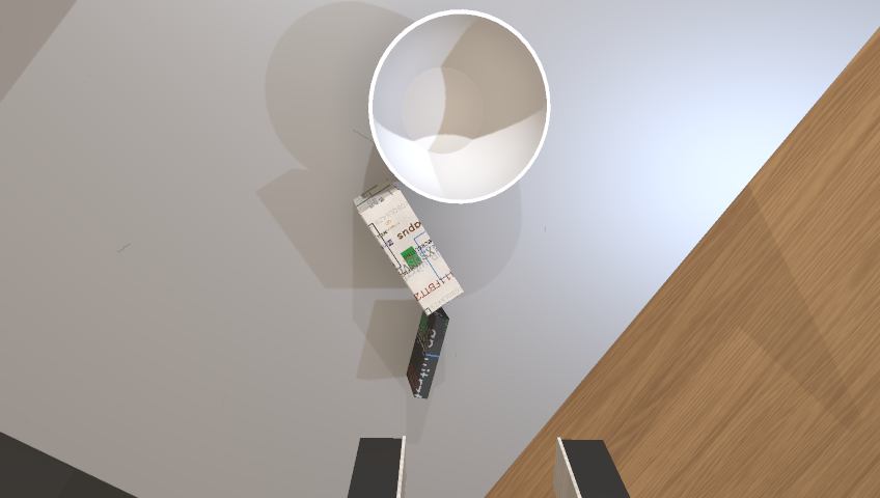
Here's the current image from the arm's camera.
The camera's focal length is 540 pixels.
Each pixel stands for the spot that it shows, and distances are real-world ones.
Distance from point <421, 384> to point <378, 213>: 14.0 cm
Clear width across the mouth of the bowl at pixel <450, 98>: 11.4 cm
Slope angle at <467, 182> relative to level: 65 deg
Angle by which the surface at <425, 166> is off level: 54 deg
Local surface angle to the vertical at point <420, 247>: 90 deg
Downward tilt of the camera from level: 71 deg
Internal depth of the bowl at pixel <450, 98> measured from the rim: 5.5 cm
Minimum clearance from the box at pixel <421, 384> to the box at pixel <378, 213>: 1.4 cm
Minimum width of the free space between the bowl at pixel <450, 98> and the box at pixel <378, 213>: 0.4 cm
